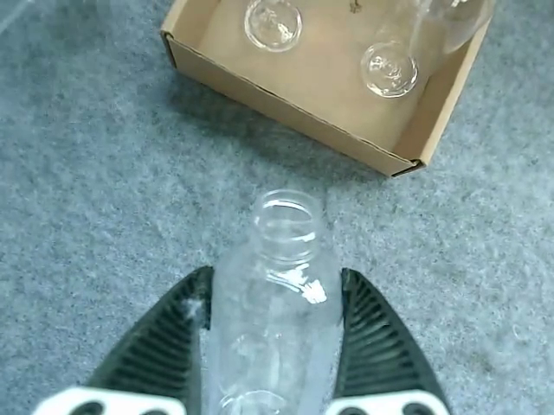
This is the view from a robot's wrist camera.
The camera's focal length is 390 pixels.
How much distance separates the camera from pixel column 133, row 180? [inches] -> 8.9 inches
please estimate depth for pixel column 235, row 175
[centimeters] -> 23.4 centimeters
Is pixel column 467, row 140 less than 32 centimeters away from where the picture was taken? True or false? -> true
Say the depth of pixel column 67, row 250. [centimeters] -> 21.8 centimeters
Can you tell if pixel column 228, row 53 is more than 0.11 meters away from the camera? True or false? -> true
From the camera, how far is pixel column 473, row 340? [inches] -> 9.4 inches
